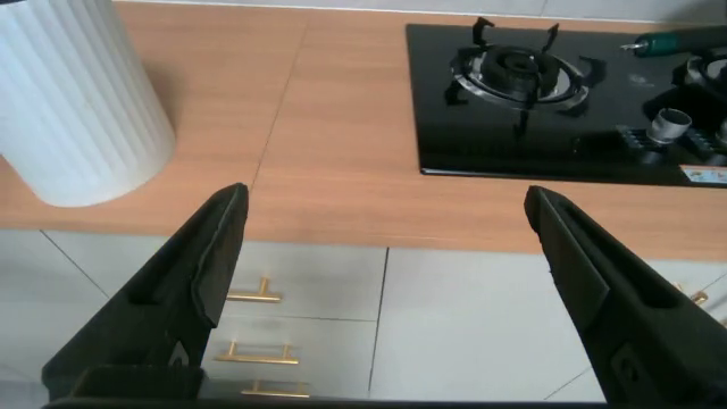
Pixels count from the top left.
[request] What's the distance from my viewpoint to the spot at column 475, row 186?
A: 20.6 cm
B: 40.8 cm
[reply] B
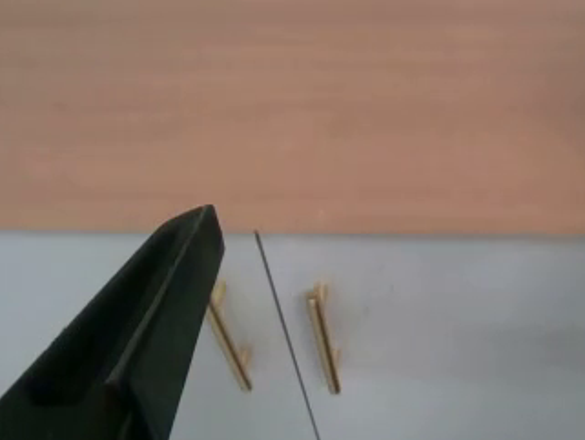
[request] What's the distance from my viewpoint to the spot at column 59, row 373?
A: 8.7 cm
B: 5.8 cm
[reply] A
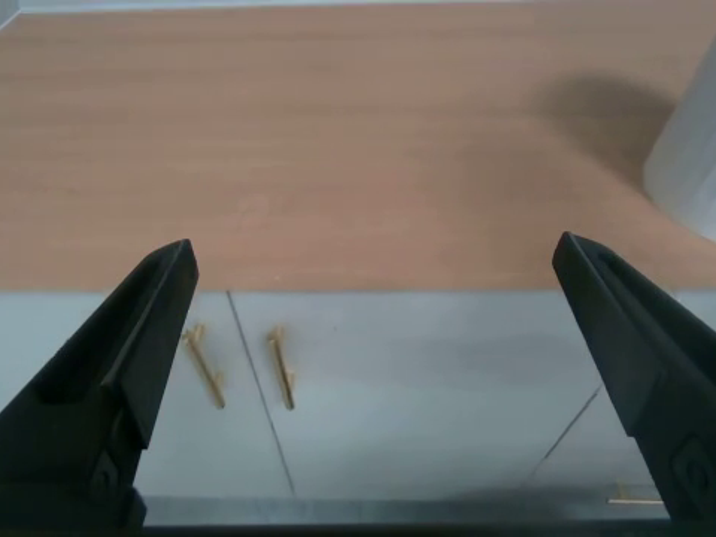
[request] What's the distance from my viewpoint to the spot at column 211, row 258?
A: 61.7 cm
B: 38.3 cm
[reply] B
